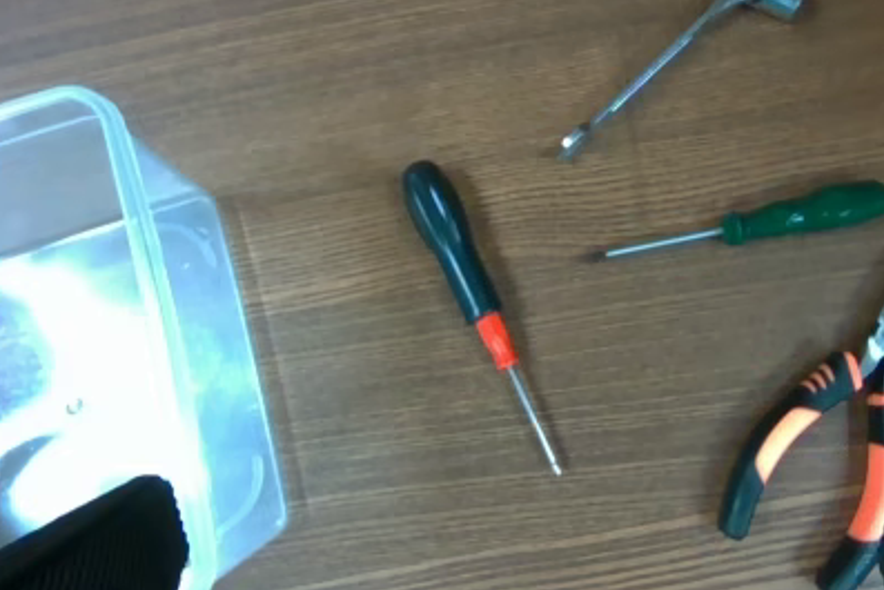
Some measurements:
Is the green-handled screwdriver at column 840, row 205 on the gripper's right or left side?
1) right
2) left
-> 1)
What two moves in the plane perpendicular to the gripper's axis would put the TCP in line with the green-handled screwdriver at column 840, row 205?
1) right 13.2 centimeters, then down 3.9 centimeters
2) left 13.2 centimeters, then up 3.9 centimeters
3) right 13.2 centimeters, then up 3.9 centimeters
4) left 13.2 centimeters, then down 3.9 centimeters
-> 1)
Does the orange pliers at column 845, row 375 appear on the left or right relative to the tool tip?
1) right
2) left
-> 1)
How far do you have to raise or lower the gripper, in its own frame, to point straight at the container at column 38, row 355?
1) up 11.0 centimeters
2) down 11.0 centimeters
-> 2)
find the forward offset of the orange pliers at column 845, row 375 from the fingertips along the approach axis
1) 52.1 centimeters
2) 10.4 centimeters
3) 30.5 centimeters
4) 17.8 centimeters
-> 4)
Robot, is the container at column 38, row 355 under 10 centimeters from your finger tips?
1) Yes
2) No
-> 2)
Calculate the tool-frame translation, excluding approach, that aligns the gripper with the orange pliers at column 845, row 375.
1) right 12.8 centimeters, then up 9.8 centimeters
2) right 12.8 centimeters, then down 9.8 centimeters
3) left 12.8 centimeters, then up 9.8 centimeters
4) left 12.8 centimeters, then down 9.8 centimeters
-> 2)
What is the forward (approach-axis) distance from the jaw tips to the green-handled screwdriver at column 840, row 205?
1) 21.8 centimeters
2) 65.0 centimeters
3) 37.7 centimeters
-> 1)
